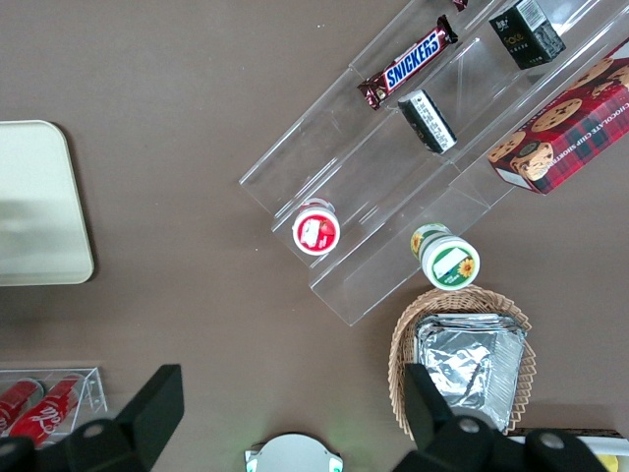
### How far apart, point to point, are the spot at pixel (150, 314) and the spot at pixel (151, 341)?
a. 52 millimeters b. 136 millimeters c. 84 millimeters d. 220 millimeters
a

### Tell me the distance from the viewpoint to the spot at pixel (178, 136).
a. 569 millimeters b. 901 millimeters c. 1428 millimeters d. 2262 millimeters
a

### what's the real distance the spot at pixel (315, 214) to the spot at pixel (526, 364)
a. 309 millimeters b. 457 millimeters
b

### From the camera, how far is the spot at pixel (101, 257)?
a. 326 millimeters b. 623 millimeters
b

### The spot at pixel (86, 303) is how far from the spot at pixel (178, 136)?
a. 477 millimeters b. 218 millimeters c. 705 millimeters d. 323 millimeters
d

### What's the distance to the spot at pixel (86, 303) from the camera position?
a. 207 millimeters b. 647 millimeters c. 443 millimeters d. 303 millimeters
b

